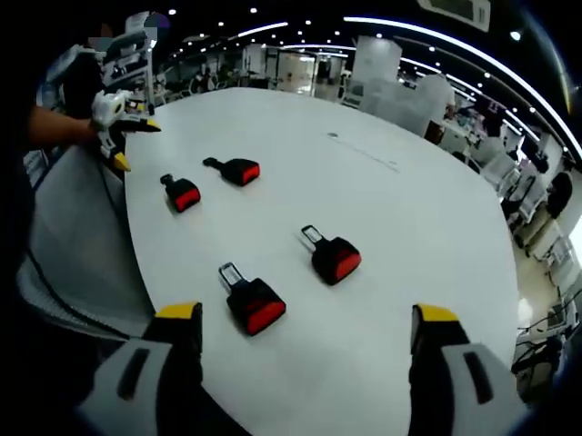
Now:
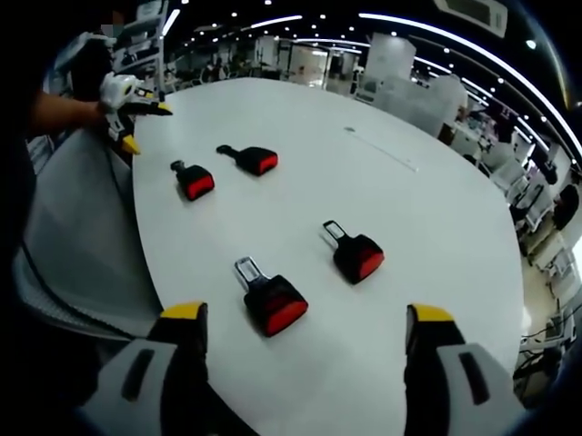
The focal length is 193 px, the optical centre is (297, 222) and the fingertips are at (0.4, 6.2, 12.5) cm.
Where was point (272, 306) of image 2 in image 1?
[252, 307]
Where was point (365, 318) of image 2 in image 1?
[343, 317]
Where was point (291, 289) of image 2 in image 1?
[269, 291]
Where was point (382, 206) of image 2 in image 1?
[362, 209]
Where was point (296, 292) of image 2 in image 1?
[273, 293]
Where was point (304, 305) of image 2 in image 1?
[282, 306]
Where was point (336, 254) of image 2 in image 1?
[314, 257]
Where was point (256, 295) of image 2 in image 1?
[238, 297]
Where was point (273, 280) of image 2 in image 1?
[253, 283]
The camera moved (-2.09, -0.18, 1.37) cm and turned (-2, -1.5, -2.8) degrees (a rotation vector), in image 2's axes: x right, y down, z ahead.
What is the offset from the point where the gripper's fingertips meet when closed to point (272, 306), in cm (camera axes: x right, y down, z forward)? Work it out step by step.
In image 1: (252, 307)
Lens distortion: too large to triangulate
Estimated depth: about 15.9 cm
Right of the camera: about -2.3 cm
Down from the camera: about 7.5 cm
From the fingertips = (right, down, depth) - fingertips = (-2.3, 7.5, 15.9) - (0.4, 6.2, 12.5) = (-2.7, 1.3, 3.4) cm
Is that point where the fingertips would close? no
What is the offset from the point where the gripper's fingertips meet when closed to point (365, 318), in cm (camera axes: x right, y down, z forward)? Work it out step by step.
In image 1: (343, 317)
Lens distortion: too large to triangulate
Estimated depth: about 18.1 cm
Right of the camera: about 7.3 cm
Down from the camera: about 10.4 cm
From the fingertips = (right, down, depth) - fingertips = (7.3, 10.4, 18.1) - (0.4, 6.2, 12.5) = (6.9, 4.2, 5.6) cm
Is that point where the fingertips would close? no
